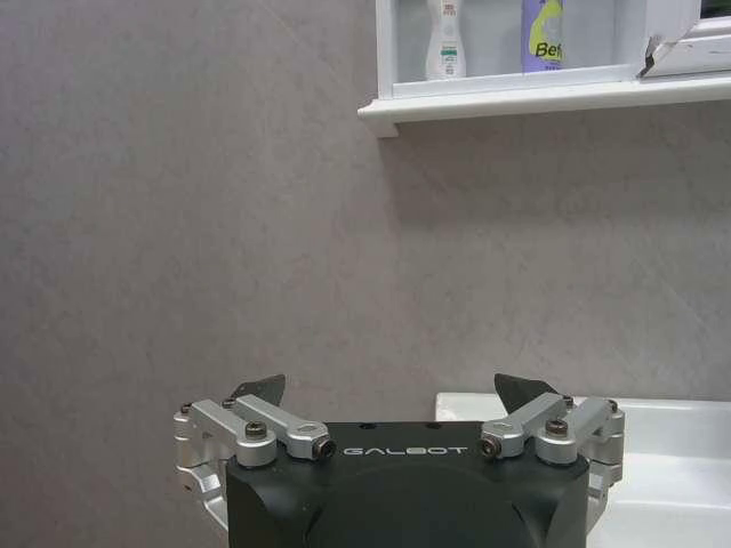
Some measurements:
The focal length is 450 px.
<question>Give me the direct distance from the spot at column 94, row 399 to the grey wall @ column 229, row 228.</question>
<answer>39.4 centimetres</answer>
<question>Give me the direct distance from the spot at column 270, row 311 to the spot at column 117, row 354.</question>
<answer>28.8 centimetres</answer>
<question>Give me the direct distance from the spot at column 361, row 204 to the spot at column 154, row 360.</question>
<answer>42.8 centimetres</answer>
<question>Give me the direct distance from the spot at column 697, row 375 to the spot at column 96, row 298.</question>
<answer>90.0 centimetres</answer>
